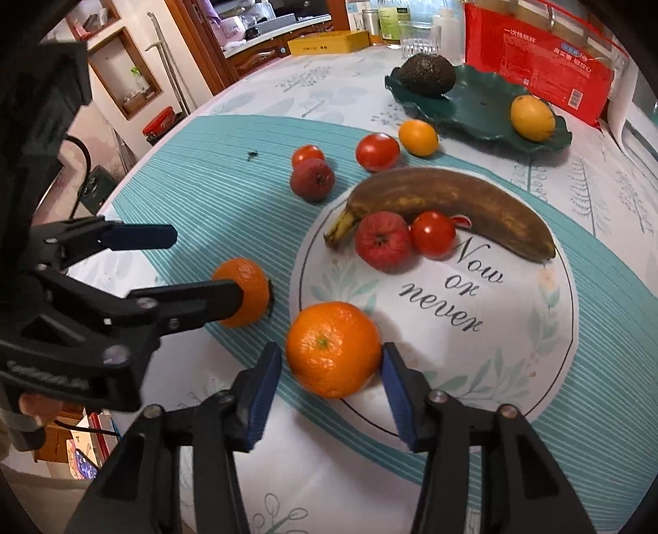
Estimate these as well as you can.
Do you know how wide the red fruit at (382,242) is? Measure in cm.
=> 3.2 cm
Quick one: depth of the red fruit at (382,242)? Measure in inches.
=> 5.1 in
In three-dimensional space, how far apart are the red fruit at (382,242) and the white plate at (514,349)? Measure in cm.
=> 10.1 cm
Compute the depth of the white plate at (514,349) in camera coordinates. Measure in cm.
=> 11.4 cm
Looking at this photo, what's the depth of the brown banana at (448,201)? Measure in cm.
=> 13.1 cm
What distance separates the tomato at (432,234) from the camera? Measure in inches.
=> 5.2 in
